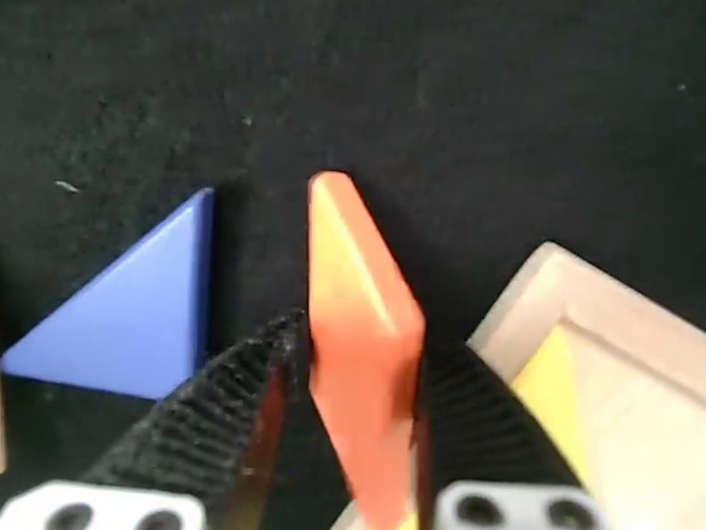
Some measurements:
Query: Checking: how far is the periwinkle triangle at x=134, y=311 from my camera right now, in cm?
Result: The periwinkle triangle at x=134, y=311 is at a depth of 12.2cm.
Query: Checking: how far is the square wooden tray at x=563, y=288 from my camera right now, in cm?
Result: The square wooden tray at x=563, y=288 is at a depth of 11.5cm.
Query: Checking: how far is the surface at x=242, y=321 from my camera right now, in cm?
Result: The surface at x=242, y=321 is at a depth of 12.7cm.
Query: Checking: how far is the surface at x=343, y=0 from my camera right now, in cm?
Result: The surface at x=343, y=0 is at a depth of 10.1cm.
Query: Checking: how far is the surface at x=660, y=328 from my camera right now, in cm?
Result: The surface at x=660, y=328 is at a depth of 11.7cm.
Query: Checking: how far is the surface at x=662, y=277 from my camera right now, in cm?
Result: The surface at x=662, y=277 is at a depth of 11.6cm.
